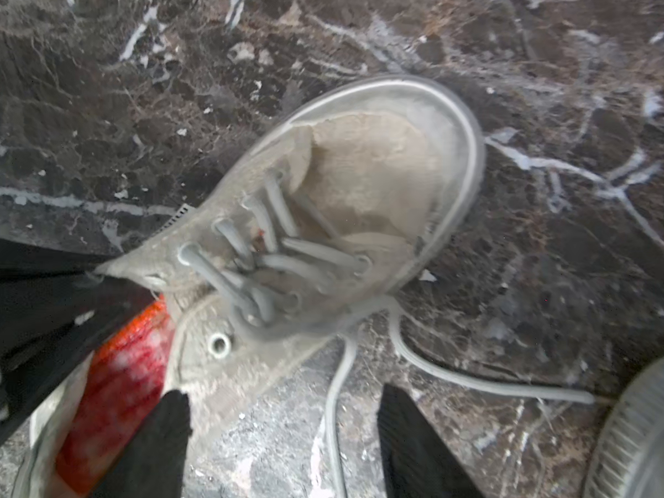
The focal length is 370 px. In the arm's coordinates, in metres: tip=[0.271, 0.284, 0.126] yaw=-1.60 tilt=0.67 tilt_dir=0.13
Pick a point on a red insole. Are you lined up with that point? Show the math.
Red insole: at (120, 388)
Going straight down, the gripper lands at: (293, 368)
Gap right in the image ≈ -0.072 m
Gap up in the image ≈ -0.013 m
Image right, in the arm's axes = (cos(yaw), sin(yaw)) = (cos(-1.60), sin(-1.60)) = (-0.029, -1.000)
Image up, in the arm's axes = (-sin(yaw), cos(yaw)) = (1.000, -0.029)
Move = gap right × image right + gap up × image up = -0.072 × (-0.029, -1.000) + (-0.013) × (1.000, -0.029) = (-0.011, 0.072) m
New position = tip + move = (0.271, 0.284) + (-0.011, 0.072) = (0.260, 0.356) m
Distance to move = √((-0.011)² + 0.072²) = 0.073 m
Lined up (within 0.02 m)? 0.073 ≥ 0.02, so no
